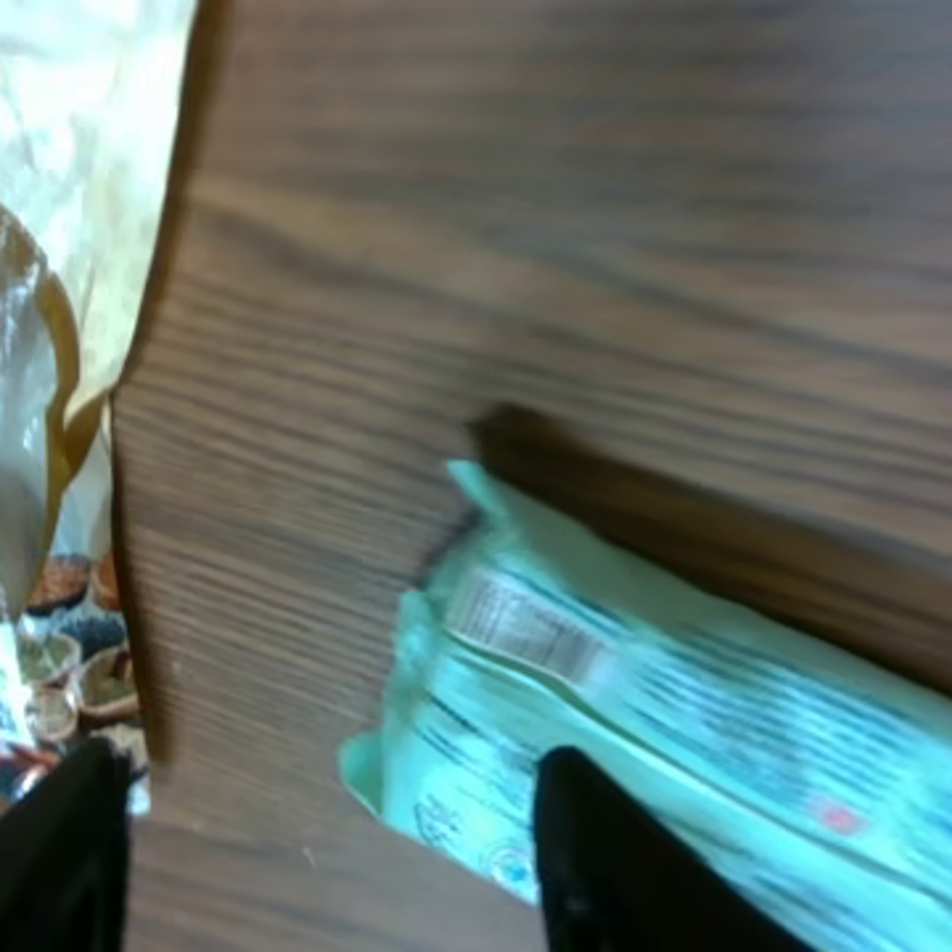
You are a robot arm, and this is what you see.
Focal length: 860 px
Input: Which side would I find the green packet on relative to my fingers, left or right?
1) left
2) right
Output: 2)
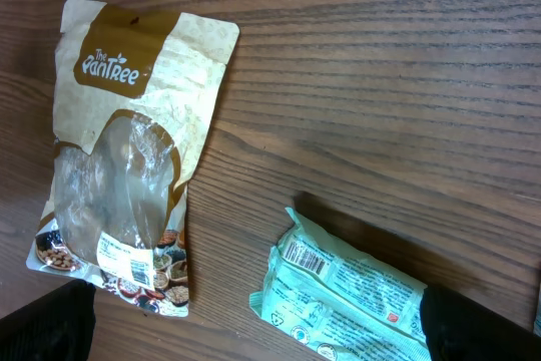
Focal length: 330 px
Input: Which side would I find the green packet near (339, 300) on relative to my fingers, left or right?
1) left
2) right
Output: 2)
